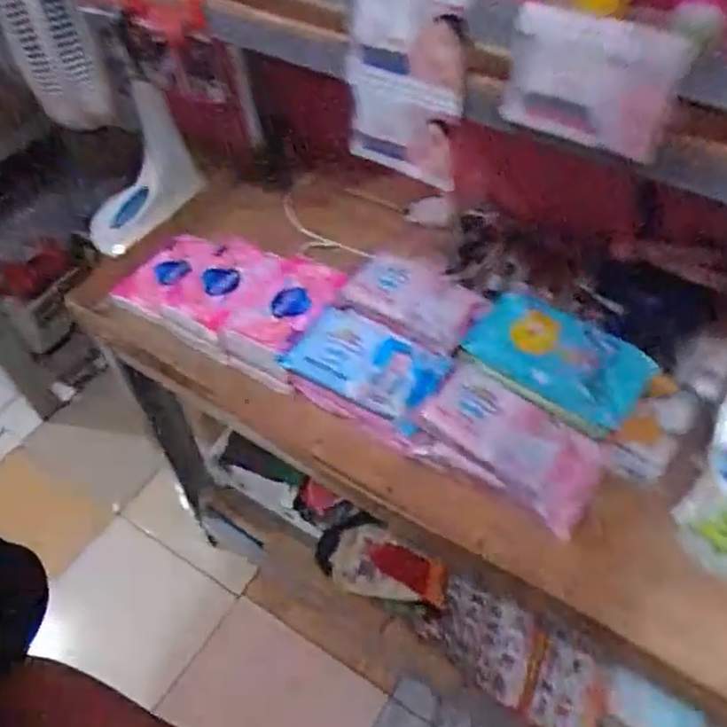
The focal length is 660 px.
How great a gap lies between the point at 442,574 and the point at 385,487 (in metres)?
0.397

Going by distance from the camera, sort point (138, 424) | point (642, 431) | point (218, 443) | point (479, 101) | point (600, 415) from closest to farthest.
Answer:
point (479, 101) < point (600, 415) < point (642, 431) < point (218, 443) < point (138, 424)

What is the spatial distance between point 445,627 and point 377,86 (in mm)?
850

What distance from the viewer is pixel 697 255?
0.851 metres

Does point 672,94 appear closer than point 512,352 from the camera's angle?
Yes

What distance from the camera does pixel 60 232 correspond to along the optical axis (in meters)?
1.597

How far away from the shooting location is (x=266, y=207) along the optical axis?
1214 millimetres

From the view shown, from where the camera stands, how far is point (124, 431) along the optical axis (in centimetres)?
176.6

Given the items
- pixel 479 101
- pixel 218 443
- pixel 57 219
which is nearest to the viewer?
pixel 479 101

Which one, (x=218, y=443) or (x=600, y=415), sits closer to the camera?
(x=600, y=415)

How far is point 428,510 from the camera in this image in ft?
2.509

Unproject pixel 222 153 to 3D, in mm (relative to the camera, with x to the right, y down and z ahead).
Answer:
(-252, -374, 1181)

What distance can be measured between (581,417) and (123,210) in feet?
3.358

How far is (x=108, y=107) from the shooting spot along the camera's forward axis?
1144 mm

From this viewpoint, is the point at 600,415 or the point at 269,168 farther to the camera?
the point at 269,168

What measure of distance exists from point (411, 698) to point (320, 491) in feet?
1.559

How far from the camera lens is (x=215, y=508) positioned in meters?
1.427

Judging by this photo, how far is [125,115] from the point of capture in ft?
3.813

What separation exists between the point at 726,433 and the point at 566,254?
0.433 meters

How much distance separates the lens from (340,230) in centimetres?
116.5

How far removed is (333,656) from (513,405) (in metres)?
0.907

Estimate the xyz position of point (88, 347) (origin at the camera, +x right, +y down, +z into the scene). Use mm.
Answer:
(-757, -43, 1821)

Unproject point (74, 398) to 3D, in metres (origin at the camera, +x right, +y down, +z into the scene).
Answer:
(-0.795, 0.097, 1.824)
